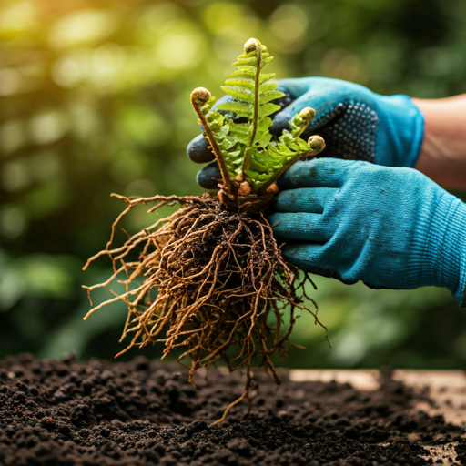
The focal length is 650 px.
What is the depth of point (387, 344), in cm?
87.4
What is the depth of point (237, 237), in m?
0.518
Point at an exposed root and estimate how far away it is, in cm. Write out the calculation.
Pixel: (206, 286)
Endpoints: (113, 235), (326, 329)
Size in the image = √((326 - 113)² + (329 - 235)²) = 233 px
Real size ≈ 18.6 cm
Distance from the camera = focal length · real size / size in the image = 650 · 18.6 / 233 = 51.9 cm
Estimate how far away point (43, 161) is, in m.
0.917
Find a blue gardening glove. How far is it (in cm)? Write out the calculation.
Pixel: (344, 123)
Endpoints: (191, 141), (422, 121)
Size in the image = √((422 - 191)² + (141 - 121)²) = 232 px
Real size ≈ 20.7 cm
Distance from the camera = focal length · real size / size in the image = 650 · 20.7 / 232 = 58.0 cm
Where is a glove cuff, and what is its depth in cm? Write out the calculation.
Pixel: (399, 131)
Endpoints: (398, 95), (400, 166)
Size in the image = √((400 - 398)² + (166 - 95)²) = 71 px
Real size ≈ 6.7 cm
Distance from the camera = focal length · real size / size in the image = 650 · 6.7 / 71 = 61.3 cm
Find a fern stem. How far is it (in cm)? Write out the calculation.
Pixel: (257, 85)
Endpoints: (249, 168), (257, 39)
Size in the image = √((257 - 249)² + (168 - 39)²) = 129 px
Real size ≈ 9.4 cm
Distance from the camera = focal length · real size / size in the image = 650 · 9.4 / 129 = 47.4 cm
